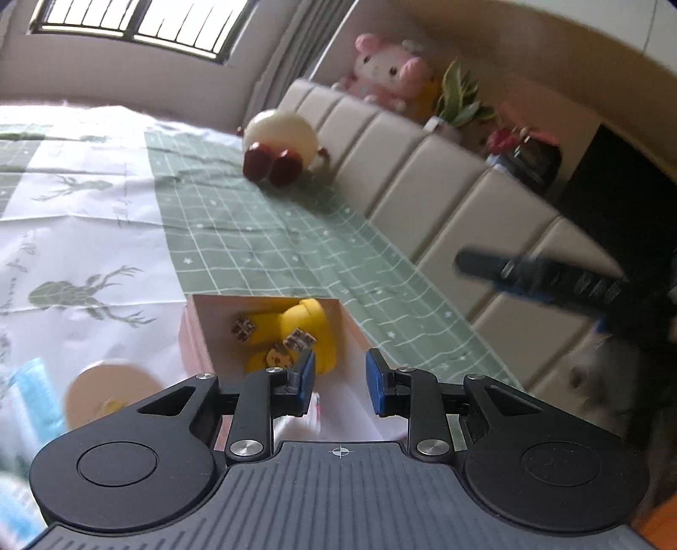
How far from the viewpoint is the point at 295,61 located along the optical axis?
1594 mm

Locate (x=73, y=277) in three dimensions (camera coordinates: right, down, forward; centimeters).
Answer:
(-31.2, -0.2, 27.2)

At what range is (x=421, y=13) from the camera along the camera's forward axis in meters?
0.966

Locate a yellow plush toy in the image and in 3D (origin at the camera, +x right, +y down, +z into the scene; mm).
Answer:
(296,334), at (-42, 55, 305)

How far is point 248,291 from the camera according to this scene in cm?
42.4

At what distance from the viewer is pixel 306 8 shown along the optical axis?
4.596ft

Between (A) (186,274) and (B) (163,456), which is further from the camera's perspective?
(A) (186,274)

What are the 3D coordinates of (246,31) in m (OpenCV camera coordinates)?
(-0.578, -1.514, 1.438)

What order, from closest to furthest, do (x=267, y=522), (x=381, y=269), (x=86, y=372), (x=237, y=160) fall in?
(x=267, y=522) → (x=86, y=372) → (x=381, y=269) → (x=237, y=160)

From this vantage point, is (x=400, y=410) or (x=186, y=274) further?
(x=186, y=274)

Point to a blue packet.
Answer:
(30,402)

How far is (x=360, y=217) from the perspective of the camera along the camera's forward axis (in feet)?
2.644

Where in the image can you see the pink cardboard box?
(203, 334)

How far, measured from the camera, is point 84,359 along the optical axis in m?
0.216

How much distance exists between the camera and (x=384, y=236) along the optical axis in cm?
75.8

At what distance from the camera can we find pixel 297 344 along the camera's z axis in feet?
0.996

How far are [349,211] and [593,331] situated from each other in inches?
25.56

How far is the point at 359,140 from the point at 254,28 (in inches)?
56.24

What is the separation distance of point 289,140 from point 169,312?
0.628 m

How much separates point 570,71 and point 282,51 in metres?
1.588

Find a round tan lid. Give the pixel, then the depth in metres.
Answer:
[110, 394], 0.136 metres
